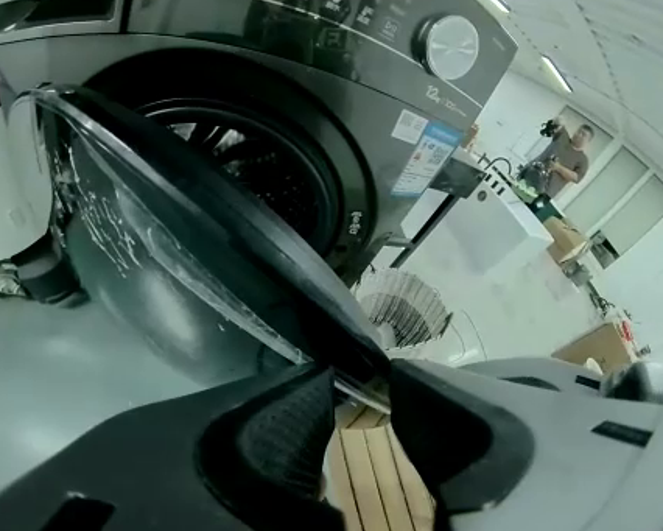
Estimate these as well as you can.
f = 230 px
How far do you reckon the spot at pixel (321,165) is from the spot at pixel (414,137)?
Options: 126mm | 81mm | 52mm

126mm

please estimate depth for the spot at pixel (575,221)
Options: 3150mm | 2242mm | 1595mm

3150mm

What is the depth separation between the spot at pixel (243,47) and the spot at pixel (321,165), the farther of the two?
Options: 122mm | 85mm | 60mm | 174mm

122mm

does the spot at pixel (411,158) sit closer to the lens than the spot at pixel (464,270) does
Options: No | Yes

Yes

Distance, the spot at pixel (411,158) to the spot at pixel (243,47)?
Options: 465mm | 915mm | 237mm | 120mm

237mm

Out of the spot at pixel (357,243) and the spot at pixel (414,137), which is closer in?
Options: the spot at pixel (414,137) | the spot at pixel (357,243)

the spot at pixel (414,137)

